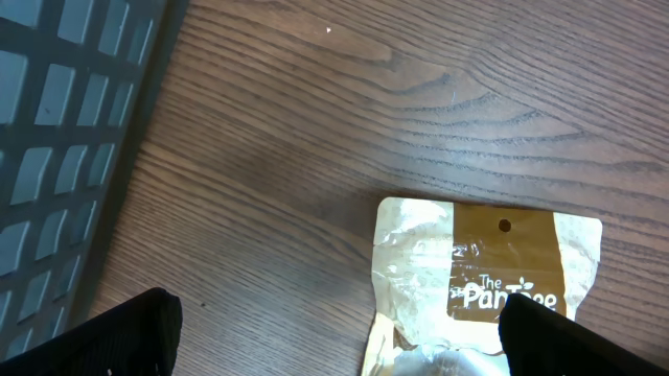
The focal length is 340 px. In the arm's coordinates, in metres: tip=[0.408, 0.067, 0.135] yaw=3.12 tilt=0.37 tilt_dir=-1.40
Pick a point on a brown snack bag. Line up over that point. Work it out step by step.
Brown snack bag: at (463, 254)
Spot straight below the gripper: (349, 218)
Gap right in the picture ≈ 0.065 m
Gap up in the picture ≈ -0.011 m
Picture right, in the arm's axes = (cos(yaw), sin(yaw)) = (cos(3.12), sin(3.12)) = (-1.000, 0.022)
Picture up, in the arm's axes = (-sin(yaw), cos(yaw)) = (-0.022, -1.000)
Move = gap right × picture right + gap up × picture up = 0.065 × (-1.000, 0.022) + (-0.011) × (-0.022, -1.000) = (-0.065, 0.012) m
Goal = tip + move = (0.408, 0.067) + (-0.065, 0.012) = (0.343, 0.079) m
Length of the move = √((-0.065)² + 0.012²) = 0.066 m
Lined up before moving (within 0.02 m)? 0.066 ≥ 0.02, so no
